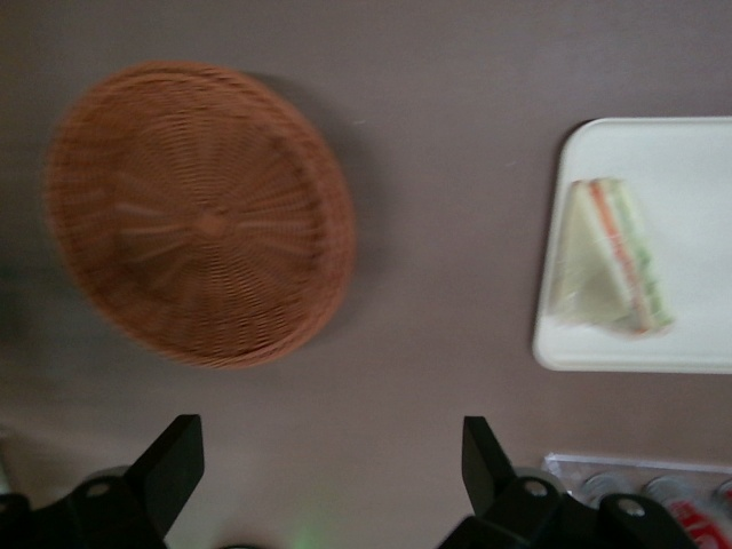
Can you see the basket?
yes

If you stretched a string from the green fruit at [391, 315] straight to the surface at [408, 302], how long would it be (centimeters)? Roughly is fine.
no green fruit visible

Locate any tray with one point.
[686, 355]

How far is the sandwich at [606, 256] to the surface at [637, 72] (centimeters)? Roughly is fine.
around 17 cm

